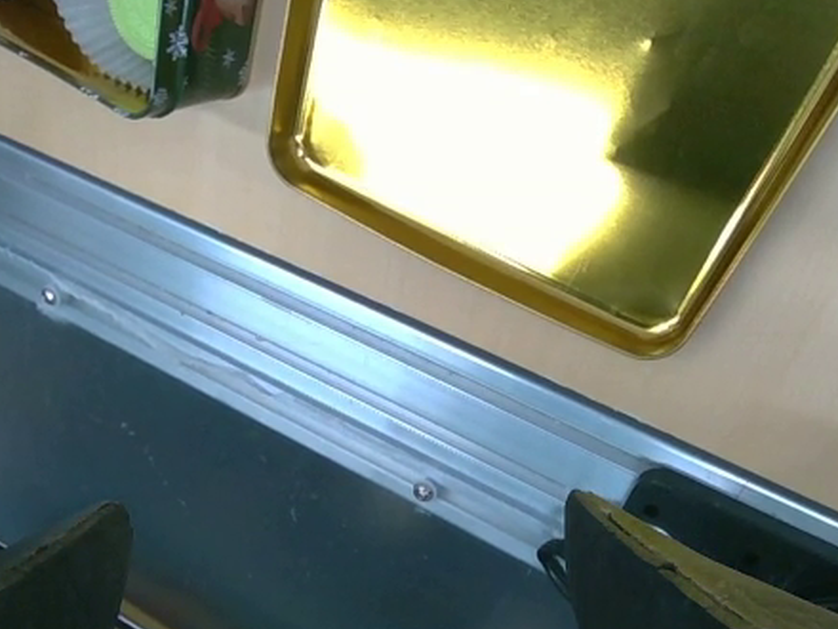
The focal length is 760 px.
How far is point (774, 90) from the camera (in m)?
0.219
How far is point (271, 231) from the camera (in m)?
0.333
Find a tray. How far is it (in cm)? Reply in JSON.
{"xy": [578, 128], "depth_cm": 25.1}
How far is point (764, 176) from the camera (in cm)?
23.1
